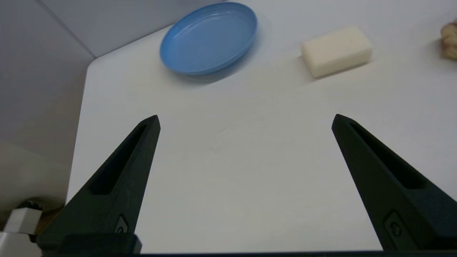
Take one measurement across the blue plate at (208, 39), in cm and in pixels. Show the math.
Actual size ≈ 19.8 cm
Opposite edges: (161, 58), (256, 20)
Apparent size = √((256 − 161)² + (58 − 20)²) = 102 px
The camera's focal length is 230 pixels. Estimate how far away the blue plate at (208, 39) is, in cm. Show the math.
Depth = focal length × actual size ÷ apparent size = 230 × 19.8 ÷ 102 = 44.6 cm
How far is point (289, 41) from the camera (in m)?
0.407
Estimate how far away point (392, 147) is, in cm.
27.0
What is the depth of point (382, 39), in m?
0.352
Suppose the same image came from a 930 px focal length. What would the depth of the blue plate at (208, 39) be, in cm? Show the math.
Depth = focal length × actual size ÷ apparent size = 930 × 19.8 ÷ 102 = 180.5 cm
